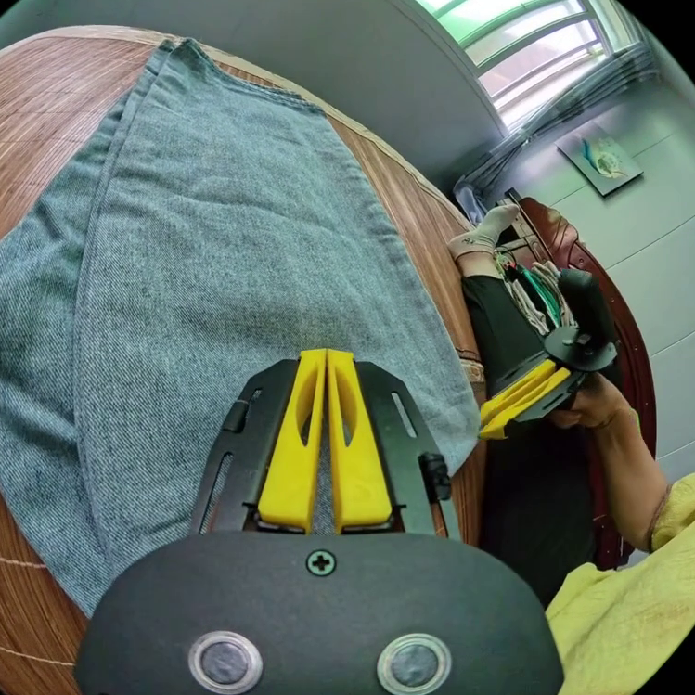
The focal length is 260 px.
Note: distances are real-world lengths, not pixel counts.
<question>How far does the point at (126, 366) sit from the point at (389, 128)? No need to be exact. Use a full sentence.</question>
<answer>The estimated distance from the point at (126, 366) to the point at (389, 128) is 1.72 m.</answer>
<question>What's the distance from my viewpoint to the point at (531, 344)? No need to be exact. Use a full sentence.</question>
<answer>From where the picture was taken, the point at (531, 344) is about 0.45 m away.</answer>
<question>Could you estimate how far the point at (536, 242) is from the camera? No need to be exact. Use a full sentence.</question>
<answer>The range from the camera to the point at (536, 242) is 1.29 m.</answer>
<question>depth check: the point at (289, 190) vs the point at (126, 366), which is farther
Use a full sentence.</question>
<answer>Checking the point at (289, 190) against the point at (126, 366), the farther from the camera turns out to be the point at (289, 190).</answer>
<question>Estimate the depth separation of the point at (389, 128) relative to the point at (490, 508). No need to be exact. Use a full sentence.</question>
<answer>Relative to the point at (490, 508), the point at (389, 128) is further back by 0.90 m.</answer>
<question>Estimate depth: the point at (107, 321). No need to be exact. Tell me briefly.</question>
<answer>The depth of the point at (107, 321) is 0.08 m.</answer>
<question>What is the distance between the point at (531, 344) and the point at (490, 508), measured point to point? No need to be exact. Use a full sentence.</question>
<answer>The real-world distance between the point at (531, 344) and the point at (490, 508) is approximately 0.31 m.</answer>
